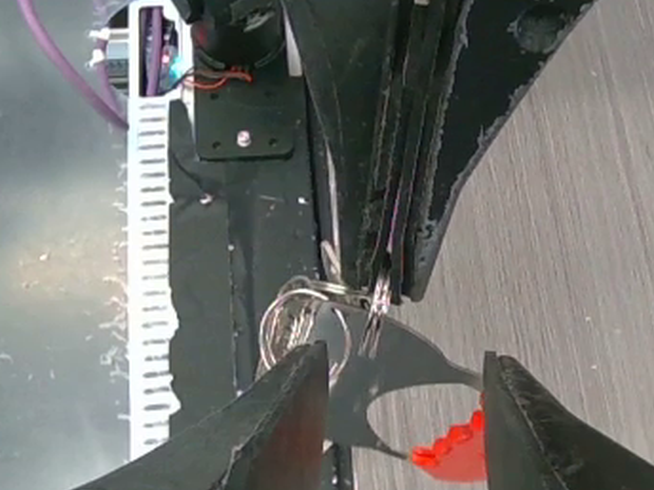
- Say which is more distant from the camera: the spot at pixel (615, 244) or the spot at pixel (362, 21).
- the spot at pixel (615, 244)
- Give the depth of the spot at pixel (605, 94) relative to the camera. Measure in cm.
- 57.2 cm
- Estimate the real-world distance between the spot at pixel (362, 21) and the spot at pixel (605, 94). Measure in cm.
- 52.4 cm
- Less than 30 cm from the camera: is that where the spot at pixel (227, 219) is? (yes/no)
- no
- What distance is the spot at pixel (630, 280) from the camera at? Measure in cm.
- 51.8 cm
